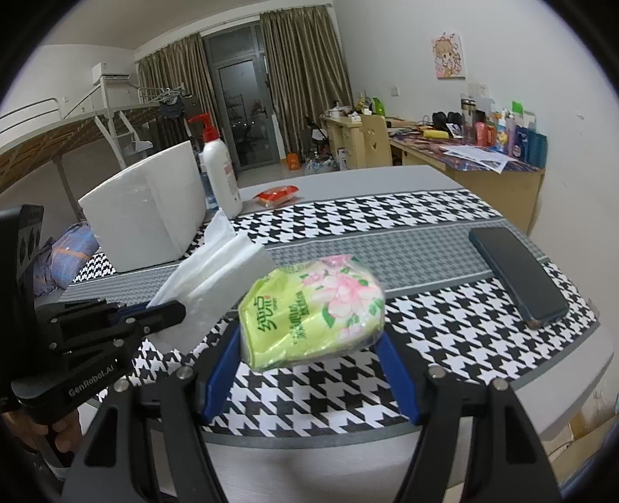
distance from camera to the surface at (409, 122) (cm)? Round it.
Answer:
The camera is separated from the surface at (409, 122) by 152 cm.
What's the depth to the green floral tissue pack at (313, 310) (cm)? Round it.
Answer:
In camera coordinates, the green floral tissue pack at (313, 310) has a depth of 11 cm.
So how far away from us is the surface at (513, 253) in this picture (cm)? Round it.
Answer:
From where the picture was taken, the surface at (513, 253) is about 21 cm away.
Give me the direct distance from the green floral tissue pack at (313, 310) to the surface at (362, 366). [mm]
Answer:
A straight line from the green floral tissue pack at (313, 310) to the surface at (362, 366) would be 87 mm long.
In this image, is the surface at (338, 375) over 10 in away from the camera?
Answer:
No.
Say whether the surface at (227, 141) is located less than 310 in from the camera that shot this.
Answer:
Yes.
